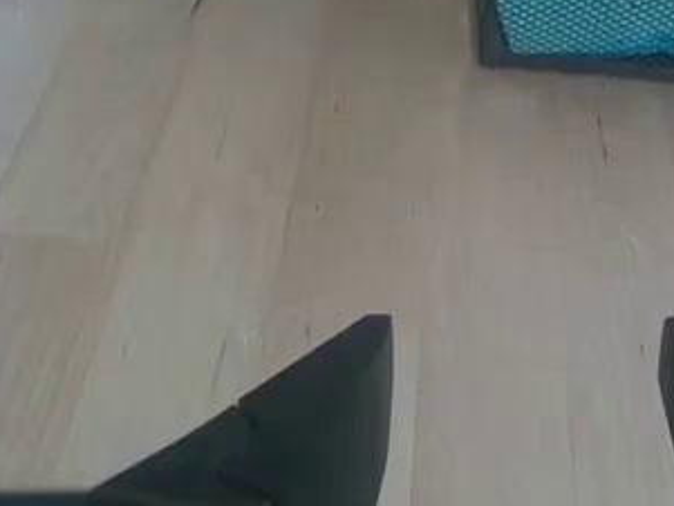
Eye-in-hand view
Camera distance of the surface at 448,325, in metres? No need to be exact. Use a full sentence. The surface at 448,325 is at a depth of 0.23 metres.
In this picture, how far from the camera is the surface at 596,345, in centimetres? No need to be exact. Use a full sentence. From the lens, the surface at 596,345 is about 22 centimetres away.
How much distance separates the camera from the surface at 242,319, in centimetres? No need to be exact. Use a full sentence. In this image, the depth of the surface at 242,319 is roughly 23 centimetres.
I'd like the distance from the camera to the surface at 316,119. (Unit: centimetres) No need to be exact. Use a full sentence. The range from the camera to the surface at 316,119 is 27 centimetres.
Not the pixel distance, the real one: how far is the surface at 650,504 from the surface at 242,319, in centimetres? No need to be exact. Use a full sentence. A straight line from the surface at 650,504 to the surface at 242,319 would be 13 centimetres long.
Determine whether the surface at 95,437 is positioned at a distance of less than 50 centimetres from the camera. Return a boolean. true
